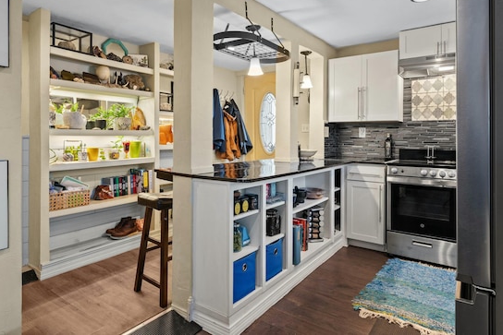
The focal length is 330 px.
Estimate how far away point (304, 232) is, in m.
3.012
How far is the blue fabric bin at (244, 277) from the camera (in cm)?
214.6
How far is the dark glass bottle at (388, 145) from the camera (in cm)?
394.1
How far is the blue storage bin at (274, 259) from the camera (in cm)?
245.7
